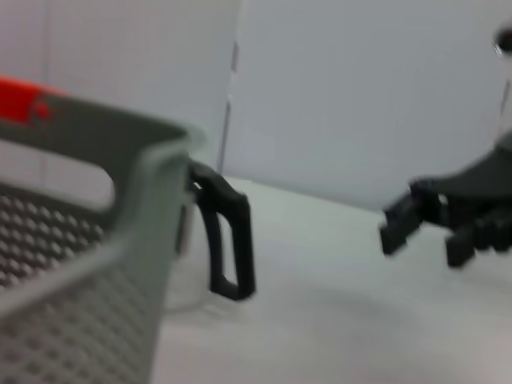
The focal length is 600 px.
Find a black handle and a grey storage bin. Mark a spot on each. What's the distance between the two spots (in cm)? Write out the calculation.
Black handle: pixel (217, 199), depth ≈ 48.4 cm
Grey storage bin: pixel (84, 271), depth ≈ 21.8 cm
Difference across the image ≈ 2.1 cm
Depth difference = 48.4 - 21.8 = 26.6 cm
Straight-line distance = sqrt(difference across the image^2 + depth difference^2) = sqrt(2.1^2 + 26.6^2) = 26.7 cm
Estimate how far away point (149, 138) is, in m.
0.324
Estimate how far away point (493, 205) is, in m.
0.417
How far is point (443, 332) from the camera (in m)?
0.552
